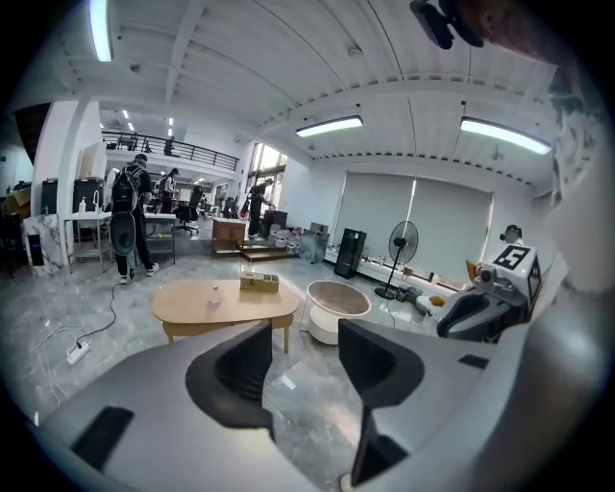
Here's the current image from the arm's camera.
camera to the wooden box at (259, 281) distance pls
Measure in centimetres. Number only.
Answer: 114
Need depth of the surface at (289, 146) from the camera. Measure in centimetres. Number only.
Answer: 359
